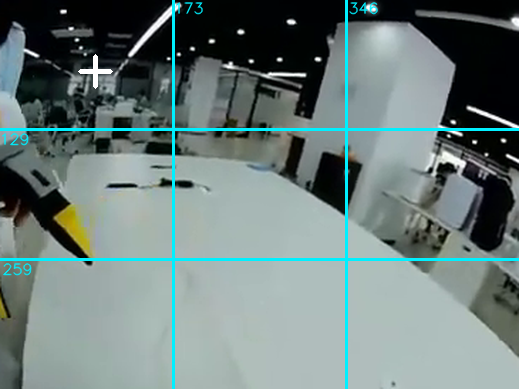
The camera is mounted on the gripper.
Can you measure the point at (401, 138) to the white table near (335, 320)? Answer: Approximately 307.5 centimetres.
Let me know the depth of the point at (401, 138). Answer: It's 315.6 centimetres away.
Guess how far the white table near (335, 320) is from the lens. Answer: Its depth is about 60.4 centimetres.
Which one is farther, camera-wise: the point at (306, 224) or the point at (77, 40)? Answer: That would be the point at (77, 40).
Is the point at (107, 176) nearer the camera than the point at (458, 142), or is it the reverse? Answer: The point at (107, 176) is nearer.
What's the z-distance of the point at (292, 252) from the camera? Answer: 86.8 centimetres, roughly.
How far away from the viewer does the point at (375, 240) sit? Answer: Estimated at 117.9 centimetres.
